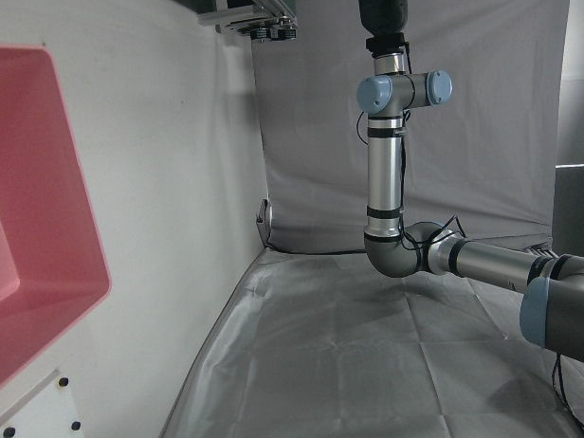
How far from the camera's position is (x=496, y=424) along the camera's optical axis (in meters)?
0.73

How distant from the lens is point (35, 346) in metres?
0.37

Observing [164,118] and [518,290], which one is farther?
[518,290]

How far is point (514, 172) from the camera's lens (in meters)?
1.36

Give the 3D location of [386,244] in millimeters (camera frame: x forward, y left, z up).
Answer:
(999, -216, -57)

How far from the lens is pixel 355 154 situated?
1414 millimetres

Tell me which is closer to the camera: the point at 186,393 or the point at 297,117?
the point at 186,393

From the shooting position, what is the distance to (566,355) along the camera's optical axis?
27.64 inches

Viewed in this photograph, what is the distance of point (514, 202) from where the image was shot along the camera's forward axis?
1381 millimetres

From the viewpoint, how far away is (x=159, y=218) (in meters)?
0.77

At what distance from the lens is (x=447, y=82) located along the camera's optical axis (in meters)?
0.95

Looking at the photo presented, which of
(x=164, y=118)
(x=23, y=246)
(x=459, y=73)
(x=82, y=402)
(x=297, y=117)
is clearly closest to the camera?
(x=23, y=246)

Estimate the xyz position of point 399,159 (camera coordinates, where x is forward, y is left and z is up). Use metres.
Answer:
(0.955, -0.236, 0.130)

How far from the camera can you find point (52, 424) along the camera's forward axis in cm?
49.1

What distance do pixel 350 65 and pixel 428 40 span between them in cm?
23.8

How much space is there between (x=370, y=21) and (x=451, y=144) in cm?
51.0

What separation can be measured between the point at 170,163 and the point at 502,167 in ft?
3.41

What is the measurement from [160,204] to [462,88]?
992 millimetres

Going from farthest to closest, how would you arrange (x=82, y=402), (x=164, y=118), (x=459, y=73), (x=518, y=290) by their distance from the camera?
1. (x=459, y=73)
2. (x=518, y=290)
3. (x=164, y=118)
4. (x=82, y=402)

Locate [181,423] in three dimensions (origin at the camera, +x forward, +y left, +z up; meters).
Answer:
(0.758, 0.190, -0.352)

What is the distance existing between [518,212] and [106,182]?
4.091 ft

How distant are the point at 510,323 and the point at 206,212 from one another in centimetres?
73.1

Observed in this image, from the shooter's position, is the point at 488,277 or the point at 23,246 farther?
the point at 488,277
